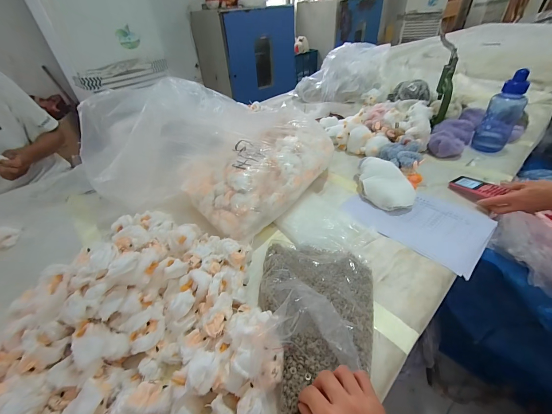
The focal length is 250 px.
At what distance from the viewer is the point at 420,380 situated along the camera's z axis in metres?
0.936

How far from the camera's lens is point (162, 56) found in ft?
6.305

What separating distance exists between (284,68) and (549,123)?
198.1cm

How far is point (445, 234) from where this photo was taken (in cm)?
55.3

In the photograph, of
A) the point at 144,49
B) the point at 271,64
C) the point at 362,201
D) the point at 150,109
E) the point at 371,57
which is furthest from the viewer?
the point at 271,64

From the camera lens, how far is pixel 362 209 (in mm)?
645

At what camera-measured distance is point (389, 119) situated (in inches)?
36.47

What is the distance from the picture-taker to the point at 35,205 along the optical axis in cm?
70.2

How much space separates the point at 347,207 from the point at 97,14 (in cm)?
195.3

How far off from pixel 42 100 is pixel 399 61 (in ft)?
8.109

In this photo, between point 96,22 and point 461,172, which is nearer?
point 461,172

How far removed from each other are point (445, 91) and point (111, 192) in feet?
3.557

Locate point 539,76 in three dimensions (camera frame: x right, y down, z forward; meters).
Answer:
(1.214, -0.600, 1.161)

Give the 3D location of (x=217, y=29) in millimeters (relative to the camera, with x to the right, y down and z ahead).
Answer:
(-444, -1362, 1926)

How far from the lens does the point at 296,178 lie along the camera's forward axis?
61.8 cm

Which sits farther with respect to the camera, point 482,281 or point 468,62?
point 468,62

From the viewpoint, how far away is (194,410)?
0.326 m

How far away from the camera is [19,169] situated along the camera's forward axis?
32.46 inches

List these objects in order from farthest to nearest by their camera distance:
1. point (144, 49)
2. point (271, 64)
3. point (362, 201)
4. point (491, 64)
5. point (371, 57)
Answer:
point (271, 64)
point (144, 49)
point (491, 64)
point (371, 57)
point (362, 201)

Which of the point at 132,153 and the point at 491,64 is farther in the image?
the point at 491,64

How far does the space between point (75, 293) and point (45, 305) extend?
0.135 ft

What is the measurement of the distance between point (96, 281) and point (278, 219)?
0.386 m

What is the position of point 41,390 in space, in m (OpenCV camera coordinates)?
(-0.308, 0.242, 0.331)
